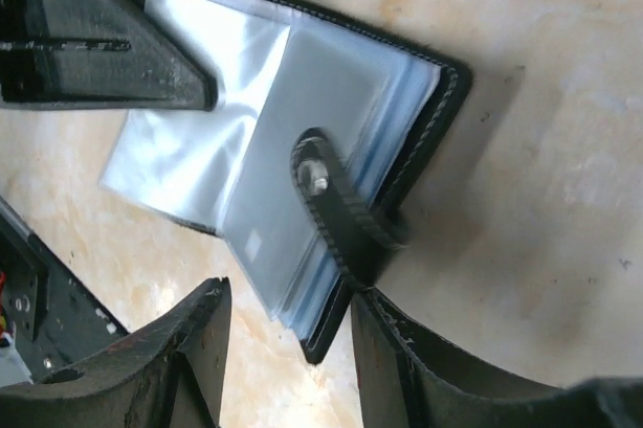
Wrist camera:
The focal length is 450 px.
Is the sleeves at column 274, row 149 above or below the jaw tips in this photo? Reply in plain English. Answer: The sleeves at column 274, row 149 appears above the jaw tips in the photo.
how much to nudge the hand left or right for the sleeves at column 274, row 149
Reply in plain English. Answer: Looks like 0.5 centimeters left.
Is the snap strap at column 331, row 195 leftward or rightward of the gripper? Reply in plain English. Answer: It's right for the snap strap at column 331, row 195.
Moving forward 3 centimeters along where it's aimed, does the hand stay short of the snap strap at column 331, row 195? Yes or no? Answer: No.
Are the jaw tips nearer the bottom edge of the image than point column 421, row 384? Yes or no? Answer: No.
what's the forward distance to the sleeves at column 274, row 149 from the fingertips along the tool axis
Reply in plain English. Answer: The sleeves at column 274, row 149 are 4.7 centimeters ahead.
